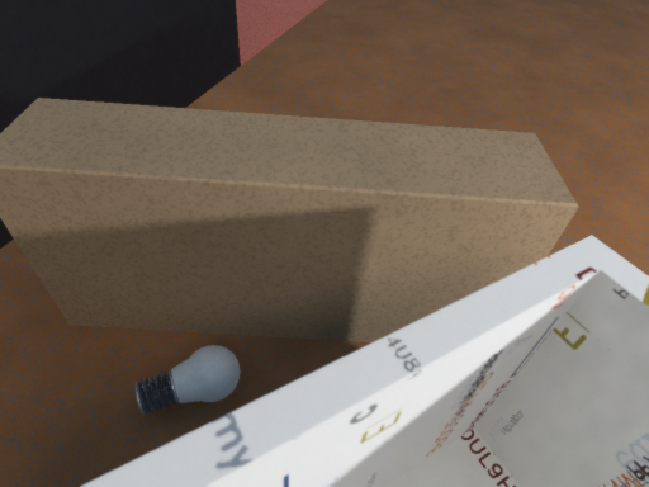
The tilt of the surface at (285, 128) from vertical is 90 deg.
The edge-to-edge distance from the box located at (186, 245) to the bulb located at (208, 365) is 0.6 in.
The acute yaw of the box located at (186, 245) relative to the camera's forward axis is 88 deg.
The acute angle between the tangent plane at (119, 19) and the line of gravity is 0 deg.
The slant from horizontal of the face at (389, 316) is 90 deg.
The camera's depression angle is 45 deg.
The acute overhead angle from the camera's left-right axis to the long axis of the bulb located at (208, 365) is 24 deg.
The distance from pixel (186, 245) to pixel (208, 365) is 1.9 in.
